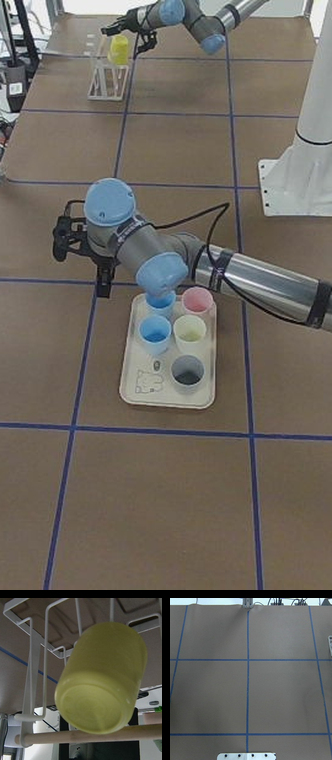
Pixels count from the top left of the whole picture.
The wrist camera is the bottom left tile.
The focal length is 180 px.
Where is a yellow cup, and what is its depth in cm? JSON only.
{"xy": [102, 675], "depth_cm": 10.3}
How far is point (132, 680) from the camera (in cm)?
11.1
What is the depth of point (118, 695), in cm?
10.5
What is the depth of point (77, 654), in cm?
11.9
